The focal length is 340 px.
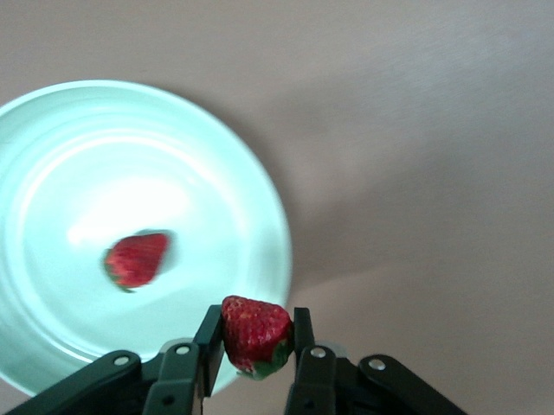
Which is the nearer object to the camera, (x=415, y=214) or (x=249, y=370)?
(x=249, y=370)

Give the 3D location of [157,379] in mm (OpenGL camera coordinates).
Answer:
(-39, -53, -105)

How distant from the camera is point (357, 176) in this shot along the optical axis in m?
0.21

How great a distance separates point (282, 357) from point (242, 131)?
13.1 centimetres

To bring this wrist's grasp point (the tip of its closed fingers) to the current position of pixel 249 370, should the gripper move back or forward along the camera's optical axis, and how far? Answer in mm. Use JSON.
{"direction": "back", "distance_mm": 28}

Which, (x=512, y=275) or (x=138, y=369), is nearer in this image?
(x=138, y=369)

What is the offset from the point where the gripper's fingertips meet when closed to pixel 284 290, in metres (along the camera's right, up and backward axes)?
(0.013, 0.016, -0.033)

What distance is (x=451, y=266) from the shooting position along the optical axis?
22.8cm

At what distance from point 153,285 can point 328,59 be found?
17.9 centimetres

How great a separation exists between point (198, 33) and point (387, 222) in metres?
0.17

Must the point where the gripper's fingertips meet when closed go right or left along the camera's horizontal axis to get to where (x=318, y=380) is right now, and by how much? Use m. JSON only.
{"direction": "right", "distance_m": 0.022}

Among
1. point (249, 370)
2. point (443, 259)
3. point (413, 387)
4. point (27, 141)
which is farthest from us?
point (443, 259)

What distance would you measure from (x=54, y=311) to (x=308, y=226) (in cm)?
17.2

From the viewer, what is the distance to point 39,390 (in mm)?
201

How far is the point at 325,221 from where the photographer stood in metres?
0.22

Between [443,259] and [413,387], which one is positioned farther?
[443,259]

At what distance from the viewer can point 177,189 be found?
205 mm

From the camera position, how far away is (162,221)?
8.20 inches

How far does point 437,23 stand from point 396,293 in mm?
174

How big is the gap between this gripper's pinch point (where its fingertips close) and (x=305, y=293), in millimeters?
67

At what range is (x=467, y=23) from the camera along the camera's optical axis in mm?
204

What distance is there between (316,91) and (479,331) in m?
0.20

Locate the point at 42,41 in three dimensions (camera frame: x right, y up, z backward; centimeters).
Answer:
(-13.8, 9.8, -19.3)

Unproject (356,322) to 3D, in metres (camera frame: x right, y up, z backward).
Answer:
(0.053, -0.076, -0.230)

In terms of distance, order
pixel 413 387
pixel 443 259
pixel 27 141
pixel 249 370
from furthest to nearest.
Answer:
pixel 443 259 > pixel 27 141 > pixel 249 370 > pixel 413 387

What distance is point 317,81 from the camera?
0.20 m

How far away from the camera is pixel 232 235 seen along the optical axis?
20.9 centimetres
